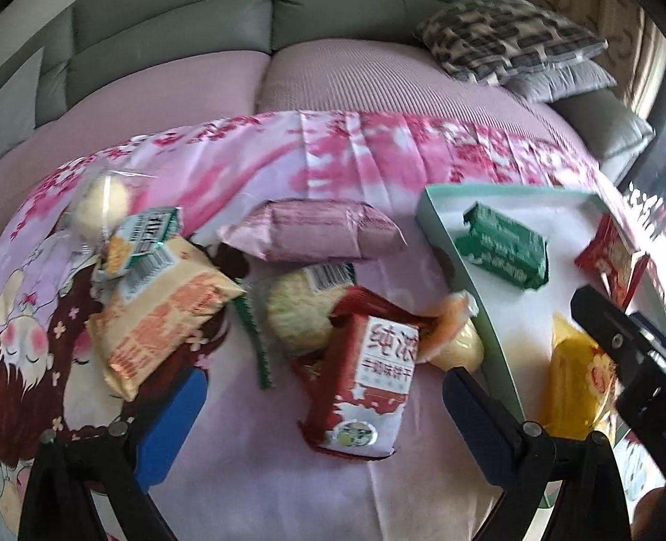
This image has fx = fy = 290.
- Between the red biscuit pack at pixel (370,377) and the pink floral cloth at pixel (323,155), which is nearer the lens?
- the red biscuit pack
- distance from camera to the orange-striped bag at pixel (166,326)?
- 131 mm
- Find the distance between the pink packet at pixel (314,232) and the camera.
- 154 mm
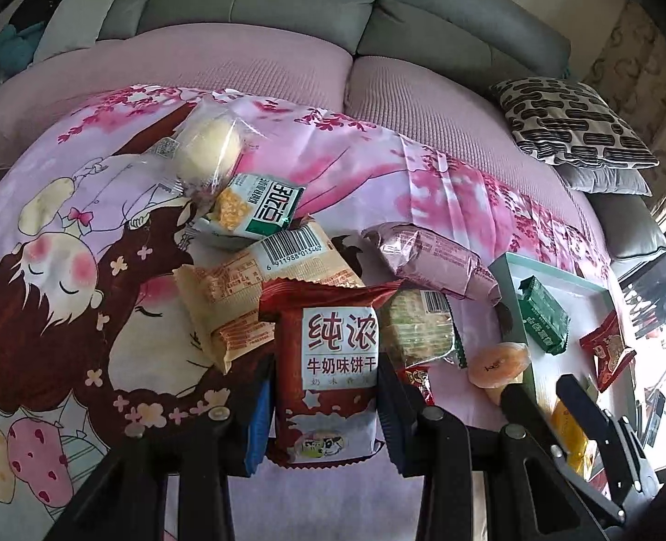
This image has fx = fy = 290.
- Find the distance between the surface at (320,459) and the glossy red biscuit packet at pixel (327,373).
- 37 mm
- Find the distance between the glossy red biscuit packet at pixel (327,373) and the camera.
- 100 mm
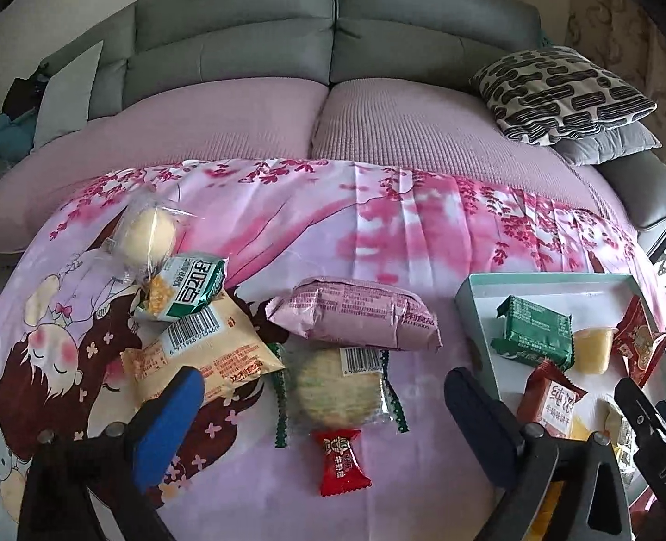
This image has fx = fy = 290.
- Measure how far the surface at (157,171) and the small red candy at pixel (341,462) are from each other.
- 408 mm
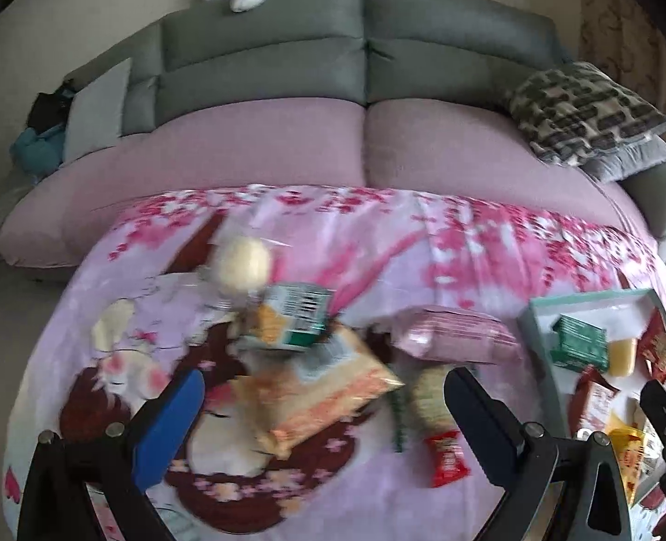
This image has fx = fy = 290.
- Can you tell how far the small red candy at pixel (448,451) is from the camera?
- 152 mm
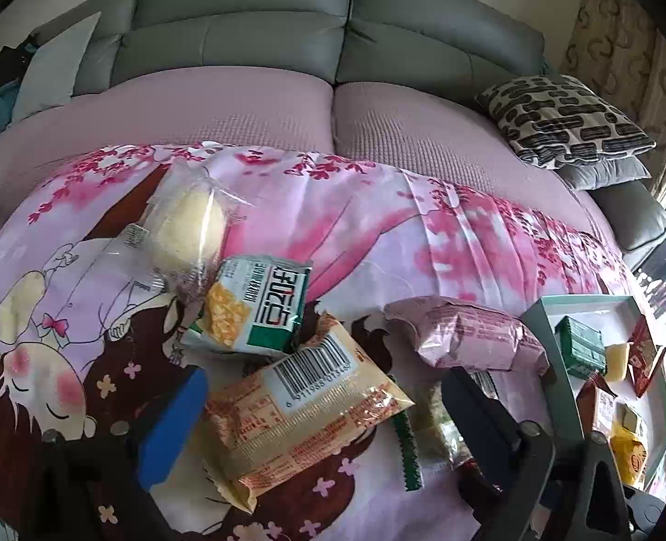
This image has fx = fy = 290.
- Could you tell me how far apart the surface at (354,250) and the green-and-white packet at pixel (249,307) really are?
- 100 mm
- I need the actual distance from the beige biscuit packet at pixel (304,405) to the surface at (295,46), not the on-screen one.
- 900 mm
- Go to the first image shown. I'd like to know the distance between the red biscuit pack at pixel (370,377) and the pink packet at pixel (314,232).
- 81 mm
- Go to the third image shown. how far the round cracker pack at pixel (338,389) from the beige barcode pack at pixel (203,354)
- 79 mm
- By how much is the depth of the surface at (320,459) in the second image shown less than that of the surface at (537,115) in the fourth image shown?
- 349 mm
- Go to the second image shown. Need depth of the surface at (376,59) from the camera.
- 656 mm
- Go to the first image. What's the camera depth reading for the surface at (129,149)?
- 273 mm
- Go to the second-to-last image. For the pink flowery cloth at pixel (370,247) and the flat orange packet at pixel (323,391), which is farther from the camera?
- the pink flowery cloth
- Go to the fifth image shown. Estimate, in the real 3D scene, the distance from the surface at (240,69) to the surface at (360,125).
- 446 mm
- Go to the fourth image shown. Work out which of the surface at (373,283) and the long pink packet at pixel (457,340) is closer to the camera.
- the long pink packet at pixel (457,340)
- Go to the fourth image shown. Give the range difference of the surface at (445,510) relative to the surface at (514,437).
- 72 mm
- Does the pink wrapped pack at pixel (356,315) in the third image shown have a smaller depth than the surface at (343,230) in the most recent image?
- yes
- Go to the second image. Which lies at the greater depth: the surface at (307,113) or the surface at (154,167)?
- the surface at (307,113)
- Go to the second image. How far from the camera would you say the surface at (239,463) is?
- 59 mm
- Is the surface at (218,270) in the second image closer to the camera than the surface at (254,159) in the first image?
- yes
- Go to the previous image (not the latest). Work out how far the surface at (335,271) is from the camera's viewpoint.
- 277 mm
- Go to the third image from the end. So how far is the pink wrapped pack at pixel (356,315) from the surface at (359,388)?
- 43 mm
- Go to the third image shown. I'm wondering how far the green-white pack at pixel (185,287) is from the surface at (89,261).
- 149 mm
